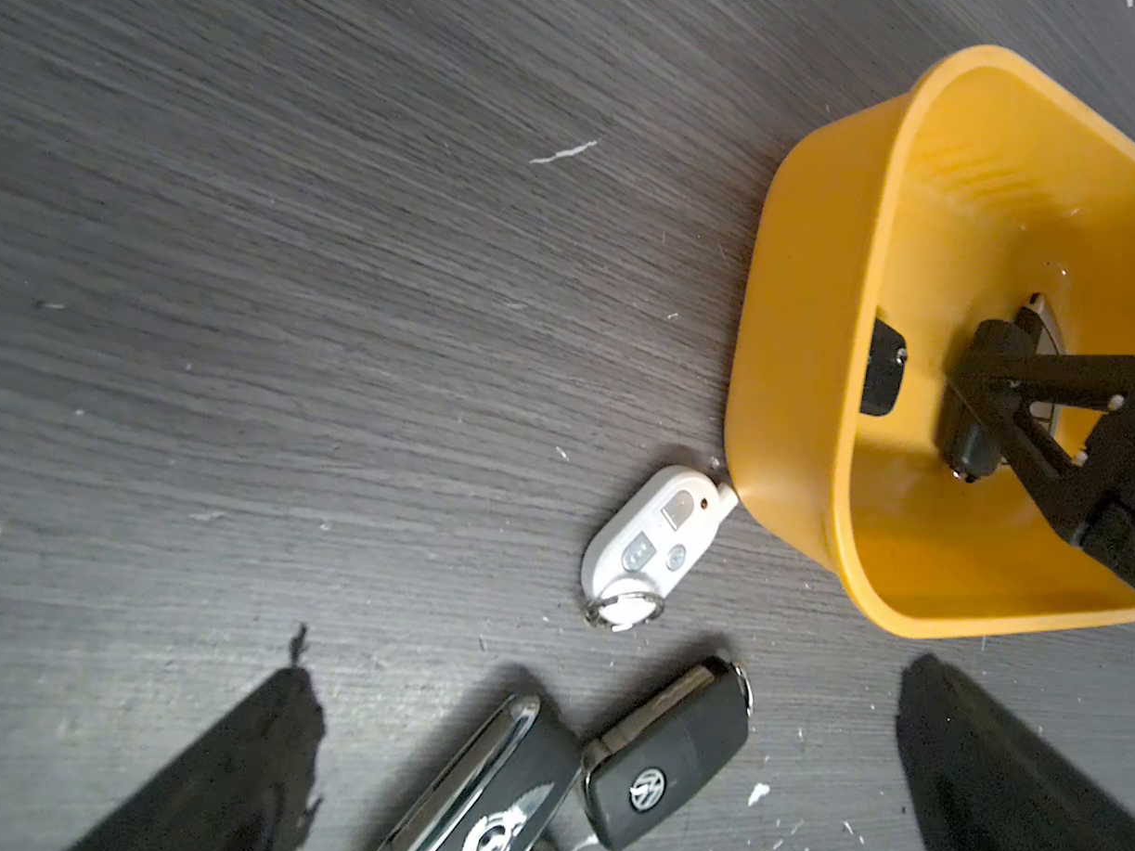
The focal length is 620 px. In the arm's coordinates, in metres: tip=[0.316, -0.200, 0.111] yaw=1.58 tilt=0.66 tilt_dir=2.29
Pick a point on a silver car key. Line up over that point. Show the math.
Silver car key: pixel (467, 833)
Spot straight below the gripper: (432, 525)
Offset right in the picture ≈ 0.004 m
Offset up in the picture ≈ -0.077 m
Picture right, in the arm's axes = (cos(yaw), sin(yaw)) = (cos(1.58), sin(1.58)) = (-0.009, 1.000)
Picture up, in the arm's axes = (-sin(yaw), cos(yaw)) = (-1.000, -0.009)
Move = offset right × picture right + offset up × picture up = 0.004 × (-0.009, 1.000) + (-0.077) × (-1.000, -0.009) = (0.077, 0.005) m
Target = tip + move = (0.316, -0.200) + (0.077, 0.005) = (0.393, -0.195) m
Length of the move = √(0.077² + 0.005²) = 0.077 m
Lined up before the move (within 0.02 m)? 0.077 ≥ 0.02, so no
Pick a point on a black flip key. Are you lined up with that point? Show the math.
Black flip key: pixel (671, 745)
Spot straight below the gripper: (432, 525)
Offset right in the picture ≈ 0.072 m
Offset up in the picture ≈ -0.077 m
Picture right, in the arm's axes = (cos(yaw), sin(yaw)) = (cos(1.58), sin(1.58)) = (-0.009, 1.000)
Picture up, in the arm's axes = (-sin(yaw), cos(yaw)) = (-1.000, -0.009)
Move = offset right × picture right + offset up × picture up = 0.072 × (-0.009, 1.000) + (-0.077) × (-1.000, -0.009) = (0.076, 0.073) m
Target = tip + move = (0.316, -0.200) + (0.076, 0.073) = (0.392, -0.127) m
Length of the move = √(0.076² + 0.073²) = 0.105 m
Lined up (within 0.02 m)? 0.105 ≥ 0.02, so no
